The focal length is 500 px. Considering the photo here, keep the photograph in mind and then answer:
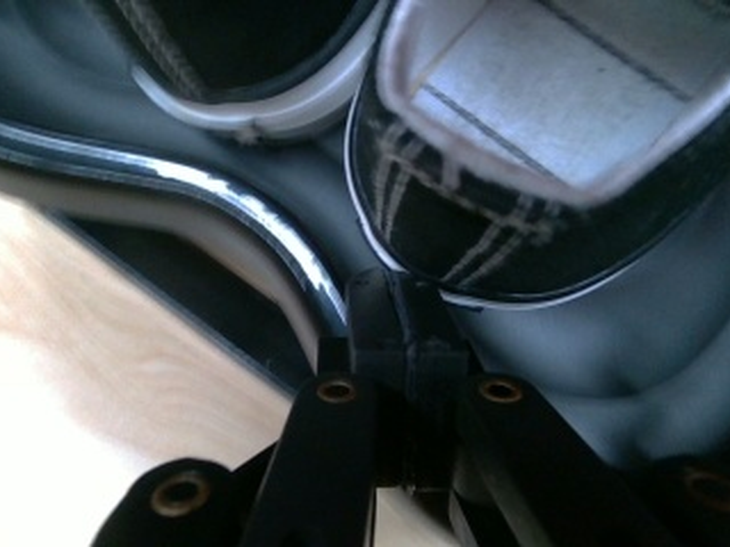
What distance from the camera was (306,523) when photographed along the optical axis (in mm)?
50

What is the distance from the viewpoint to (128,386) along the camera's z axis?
0.678ft

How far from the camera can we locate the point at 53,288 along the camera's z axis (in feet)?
0.707

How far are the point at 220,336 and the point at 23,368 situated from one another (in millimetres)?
82

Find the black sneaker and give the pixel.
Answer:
(500,215)

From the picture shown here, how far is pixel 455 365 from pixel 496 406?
0.041 ft

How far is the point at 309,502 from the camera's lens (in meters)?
0.053

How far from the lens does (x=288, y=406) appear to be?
21.7 cm

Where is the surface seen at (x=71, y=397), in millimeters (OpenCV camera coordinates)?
(-123, 52, 201)

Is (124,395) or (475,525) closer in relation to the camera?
(475,525)

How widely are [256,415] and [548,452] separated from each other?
0.172 m

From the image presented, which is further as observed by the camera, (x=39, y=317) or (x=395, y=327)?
(x=39, y=317)

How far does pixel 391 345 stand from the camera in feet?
0.268

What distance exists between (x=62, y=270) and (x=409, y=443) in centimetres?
20.1

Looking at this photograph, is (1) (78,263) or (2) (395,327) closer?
(2) (395,327)

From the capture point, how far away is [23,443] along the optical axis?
0.191m

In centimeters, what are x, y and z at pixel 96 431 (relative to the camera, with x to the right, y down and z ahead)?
(-11.0, 6.5, 19.8)

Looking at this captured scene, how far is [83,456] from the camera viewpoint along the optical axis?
0.194 m
